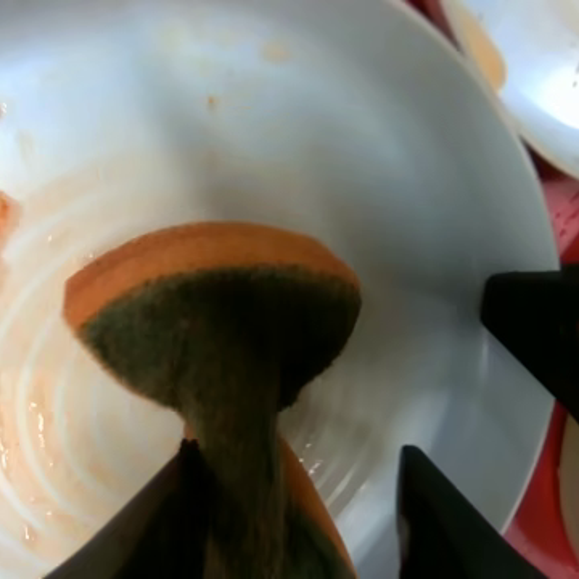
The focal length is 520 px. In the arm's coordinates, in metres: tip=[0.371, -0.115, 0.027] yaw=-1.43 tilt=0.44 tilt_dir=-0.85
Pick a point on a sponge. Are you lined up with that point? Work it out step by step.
Sponge: at (216, 322)
Where the gripper would land: (295, 473)
Gap right in the picture ≈ -0.010 m
Gap up in the picture ≈ 0.026 m
Picture right, in the arm's axes = (cos(yaw), sin(yaw)) = (cos(-1.43), sin(-1.43)) = (0.140, -0.990)
Picture up, in the arm's axes = (-sin(yaw), cos(yaw)) = (0.990, 0.140)
Move = gap right * picture right + gap up * picture up = -0.010 * (0.140, -0.990) + 0.026 * (0.990, 0.140) = (0.024, 0.014) m
Target = tip + move = (0.371, -0.115) + (0.024, 0.014) = (0.395, -0.101) m
Length of the move = sqrt(0.024^2 + 0.014^2) = 0.028 m
Lined up (within 0.02 m)? 0.028 >= 0.02, so no
